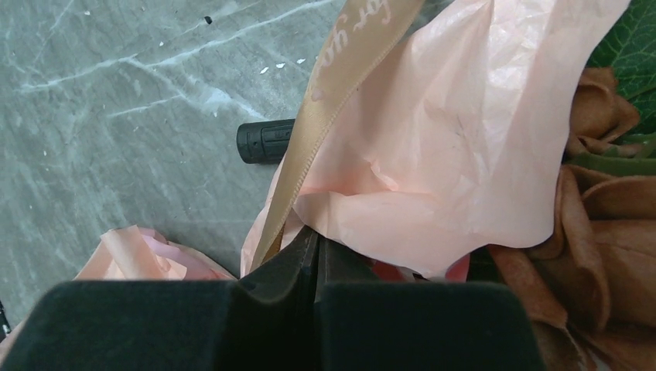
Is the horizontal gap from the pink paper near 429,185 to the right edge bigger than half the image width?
No.
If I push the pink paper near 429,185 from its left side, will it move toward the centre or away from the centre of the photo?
Away from the centre.
